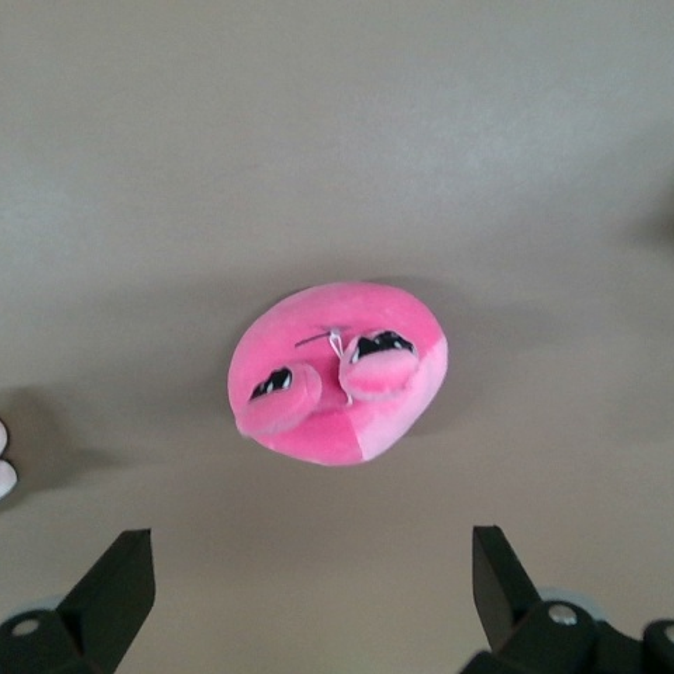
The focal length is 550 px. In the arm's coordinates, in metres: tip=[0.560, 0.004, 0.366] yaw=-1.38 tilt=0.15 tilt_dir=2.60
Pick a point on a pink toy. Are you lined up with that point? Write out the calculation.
Pink toy: at (339, 368)
Going straight down, the gripper lands at: (360, 364)
Gap right in the picture ≈ -0.016 m
Gap up in the picture ≈ -0.008 m
Picture right, in the arm's axes = (cos(yaw), sin(yaw)) = (cos(-1.38), sin(-1.38)) = (0.190, -0.982)
Picture up, in the arm's axes = (-sin(yaw), cos(yaw)) = (0.982, 0.190)
Move = gap right · picture right + gap up · picture up = -0.016 · (0.190, -0.982) + (-0.008) · (0.982, 0.190) = (-0.011, 0.014) m
Goal = tip + move = (0.560, 0.004) + (-0.011, 0.014) = (0.549, 0.018) m
Distance to move = √((-0.011)² + 0.014²) = 0.018 m
Lined up (within 0.02 m)? 0.018 < 0.02, so yes
